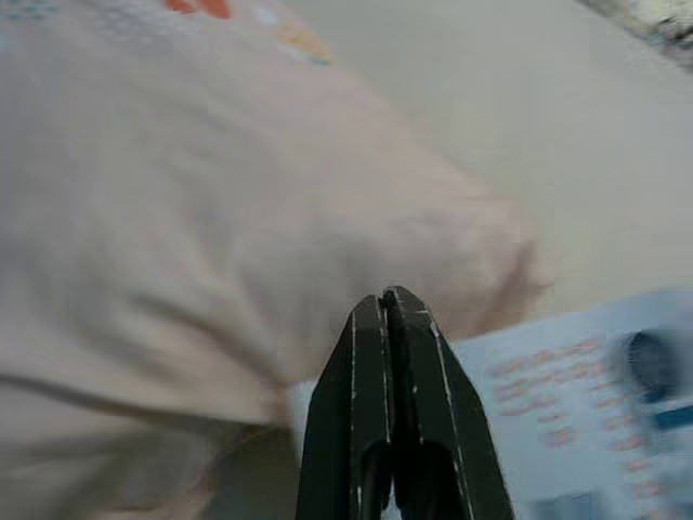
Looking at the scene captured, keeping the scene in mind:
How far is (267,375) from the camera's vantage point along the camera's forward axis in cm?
18.1

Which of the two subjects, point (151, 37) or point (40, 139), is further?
point (151, 37)

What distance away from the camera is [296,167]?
210mm

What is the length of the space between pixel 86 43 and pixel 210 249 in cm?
15.5

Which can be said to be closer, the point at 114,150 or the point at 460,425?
the point at 460,425

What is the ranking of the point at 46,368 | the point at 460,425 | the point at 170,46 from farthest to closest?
the point at 170,46
the point at 46,368
the point at 460,425

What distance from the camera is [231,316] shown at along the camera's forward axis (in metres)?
0.171

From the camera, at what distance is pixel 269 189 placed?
0.650 feet

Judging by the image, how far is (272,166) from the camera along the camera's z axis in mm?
207

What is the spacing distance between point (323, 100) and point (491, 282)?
14.0 cm

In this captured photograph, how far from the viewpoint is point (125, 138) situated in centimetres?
20.1

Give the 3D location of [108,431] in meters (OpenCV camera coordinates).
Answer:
(-0.083, 0.059, 0.154)

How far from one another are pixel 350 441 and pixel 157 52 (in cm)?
25.2

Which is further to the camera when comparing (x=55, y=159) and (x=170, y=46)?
(x=170, y=46)

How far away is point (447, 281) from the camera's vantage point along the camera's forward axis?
0.226 m

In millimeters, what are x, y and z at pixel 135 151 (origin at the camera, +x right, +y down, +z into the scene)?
(-95, -49, 198)

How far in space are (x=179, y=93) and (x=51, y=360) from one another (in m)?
0.143

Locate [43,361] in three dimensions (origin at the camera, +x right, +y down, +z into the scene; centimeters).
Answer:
(-10.1, 3.3, 14.8)

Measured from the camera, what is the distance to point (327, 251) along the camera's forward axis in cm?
19.3

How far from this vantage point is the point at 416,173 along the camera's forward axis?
0.238 m

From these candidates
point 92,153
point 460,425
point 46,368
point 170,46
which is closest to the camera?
point 460,425

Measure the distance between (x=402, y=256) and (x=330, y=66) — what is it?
0.519 feet
